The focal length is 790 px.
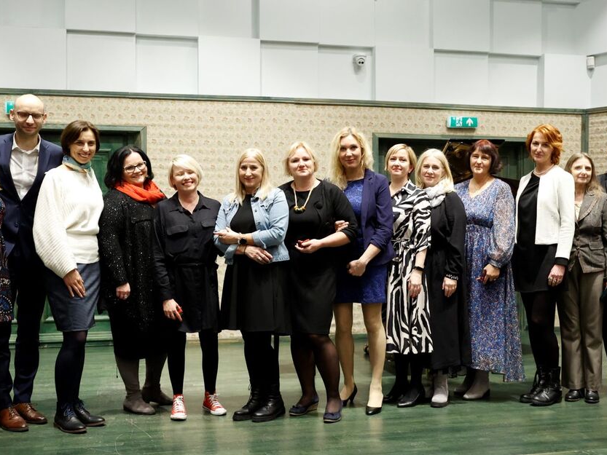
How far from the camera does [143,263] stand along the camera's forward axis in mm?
4073

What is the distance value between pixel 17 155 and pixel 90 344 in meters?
3.21

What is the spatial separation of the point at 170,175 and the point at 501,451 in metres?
2.18

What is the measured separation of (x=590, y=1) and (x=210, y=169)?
13.7 feet

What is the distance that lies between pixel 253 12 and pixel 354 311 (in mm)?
2898

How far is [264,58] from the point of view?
7.16 metres

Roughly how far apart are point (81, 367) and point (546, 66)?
5.64 metres

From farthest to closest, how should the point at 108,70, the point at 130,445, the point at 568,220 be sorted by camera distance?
1. the point at 108,70
2. the point at 568,220
3. the point at 130,445

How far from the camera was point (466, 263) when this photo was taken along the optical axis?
4587 mm

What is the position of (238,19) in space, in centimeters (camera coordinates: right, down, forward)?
(-59, -188, 713)

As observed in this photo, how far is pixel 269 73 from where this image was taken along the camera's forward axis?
282 inches

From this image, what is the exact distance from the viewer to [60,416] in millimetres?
3971

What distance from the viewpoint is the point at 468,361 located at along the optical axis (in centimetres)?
449

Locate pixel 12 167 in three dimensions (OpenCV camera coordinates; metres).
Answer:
(-1.48, -0.31, 4.04)

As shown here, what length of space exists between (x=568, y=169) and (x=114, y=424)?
2.98m

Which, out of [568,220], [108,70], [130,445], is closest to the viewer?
[130,445]

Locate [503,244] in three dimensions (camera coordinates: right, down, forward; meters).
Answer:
(1.13, 0.09, 4.41)

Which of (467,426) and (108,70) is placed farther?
(108,70)

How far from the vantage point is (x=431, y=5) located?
7530 millimetres

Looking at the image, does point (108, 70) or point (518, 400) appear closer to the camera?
point (518, 400)

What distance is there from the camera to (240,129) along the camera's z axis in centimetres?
704

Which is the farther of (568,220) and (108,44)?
(108,44)

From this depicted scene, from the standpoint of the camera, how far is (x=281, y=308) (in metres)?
4.04
